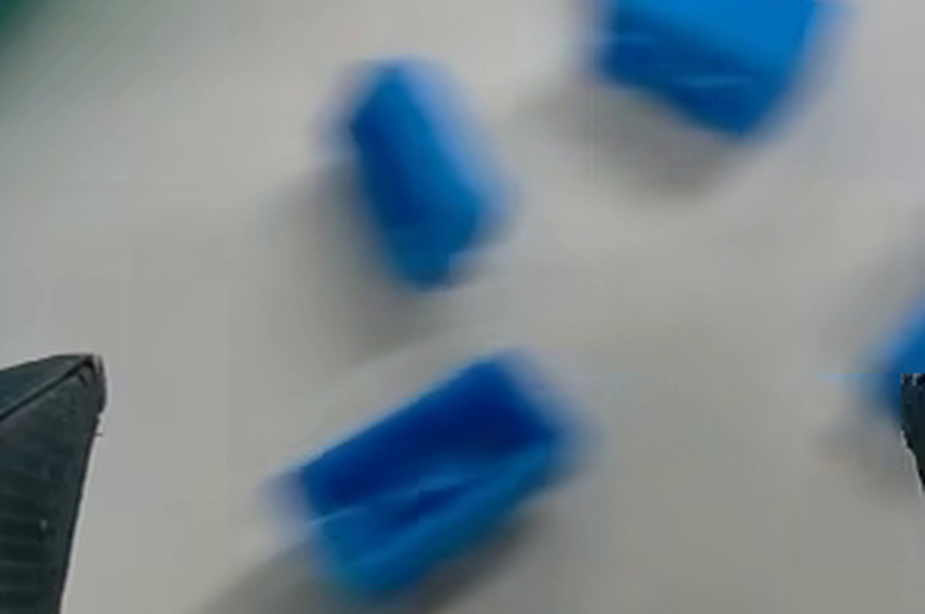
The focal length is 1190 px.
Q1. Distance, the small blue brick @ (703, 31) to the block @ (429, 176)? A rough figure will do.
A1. approximately 5 centimeters

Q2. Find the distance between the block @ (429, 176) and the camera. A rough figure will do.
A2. approximately 17 centimeters

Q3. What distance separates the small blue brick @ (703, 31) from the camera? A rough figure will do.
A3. approximately 18 centimeters

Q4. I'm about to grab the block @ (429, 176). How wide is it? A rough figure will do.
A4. approximately 2 centimeters

